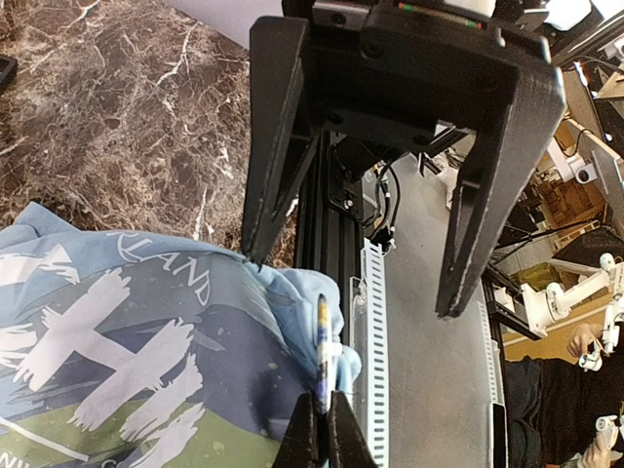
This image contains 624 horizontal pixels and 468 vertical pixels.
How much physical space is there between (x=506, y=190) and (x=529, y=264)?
15.323 ft

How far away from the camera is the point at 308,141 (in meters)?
0.136

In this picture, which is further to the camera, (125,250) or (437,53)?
(125,250)

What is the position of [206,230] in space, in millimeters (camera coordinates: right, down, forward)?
(-98, -1, 318)

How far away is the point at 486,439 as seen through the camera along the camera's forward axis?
474mm

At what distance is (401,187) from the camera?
62.6cm

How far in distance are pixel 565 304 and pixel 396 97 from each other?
0.998m

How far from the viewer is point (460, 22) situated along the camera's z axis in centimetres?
8.8

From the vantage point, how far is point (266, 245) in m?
0.112

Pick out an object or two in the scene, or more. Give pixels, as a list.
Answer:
- pen (322, 341)

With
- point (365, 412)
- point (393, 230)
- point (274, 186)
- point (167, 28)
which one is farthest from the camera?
point (393, 230)

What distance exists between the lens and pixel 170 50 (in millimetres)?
388

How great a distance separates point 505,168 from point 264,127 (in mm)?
73

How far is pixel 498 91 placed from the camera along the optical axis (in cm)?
9.3

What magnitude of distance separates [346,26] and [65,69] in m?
0.341

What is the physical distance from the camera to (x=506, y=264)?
133.04 inches

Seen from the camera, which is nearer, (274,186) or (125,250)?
(274,186)

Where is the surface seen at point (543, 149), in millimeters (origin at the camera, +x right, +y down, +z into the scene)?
(71, -24, 80)
